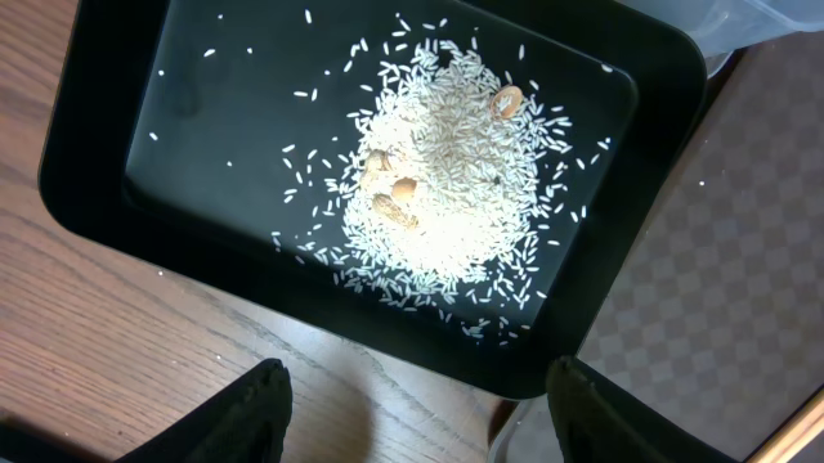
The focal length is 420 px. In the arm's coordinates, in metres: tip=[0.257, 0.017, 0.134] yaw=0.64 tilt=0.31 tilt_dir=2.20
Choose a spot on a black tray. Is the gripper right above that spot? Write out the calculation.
Black tray: pixel (133, 206)
Where the gripper would land: (412, 255)
Error right in the image ≈ -0.157 m
Error up in the image ≈ 0.026 m
Image right, in the arm's axes = (cos(yaw), sin(yaw)) = (cos(0.64), sin(0.64)) = (0.802, 0.597)
Image up, in the arm's axes = (-sin(yaw), cos(yaw)) = (-0.597, 0.802)
Move = error right · image right + error up · image up = -0.157 · (0.802, 0.597) + 0.026 · (-0.597, 0.802) = (-0.141, -0.073) m
New position = tip + move = (0.257, 0.017) + (-0.141, -0.073) = (0.116, -0.056) m
Length of the move = √((-0.141)² + (-0.073)²) = 0.159 m
Lined up (within 0.02 m)? 0.159 ≥ 0.02, so no
